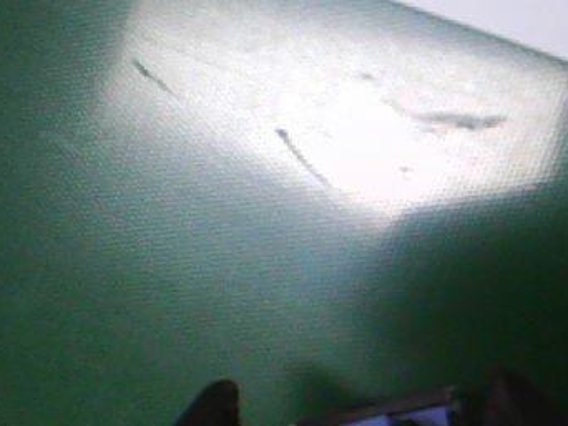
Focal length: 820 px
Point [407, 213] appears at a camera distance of 0.149 m.
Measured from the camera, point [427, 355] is 0.147 m away.
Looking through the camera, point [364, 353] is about 0.150 m away.
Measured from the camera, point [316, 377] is 0.152 m away.
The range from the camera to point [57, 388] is 0.163 m.
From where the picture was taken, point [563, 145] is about 0.143 m away.
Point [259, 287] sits 0.155 m from the camera.
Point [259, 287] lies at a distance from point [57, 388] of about 0.044 m.
